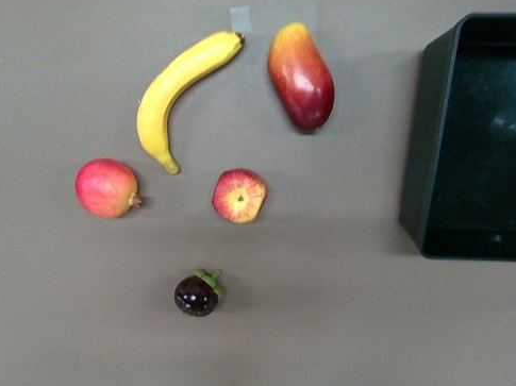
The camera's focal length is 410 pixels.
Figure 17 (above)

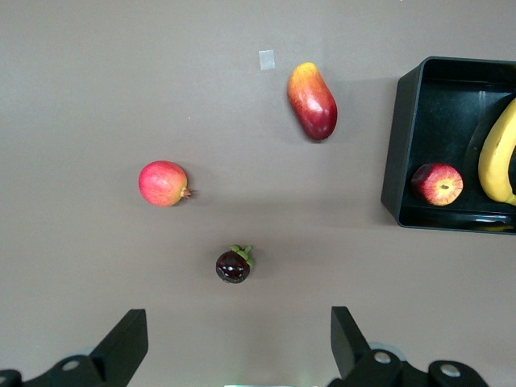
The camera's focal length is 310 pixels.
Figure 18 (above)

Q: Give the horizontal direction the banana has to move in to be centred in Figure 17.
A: right
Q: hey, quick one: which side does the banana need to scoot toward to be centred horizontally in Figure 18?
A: left
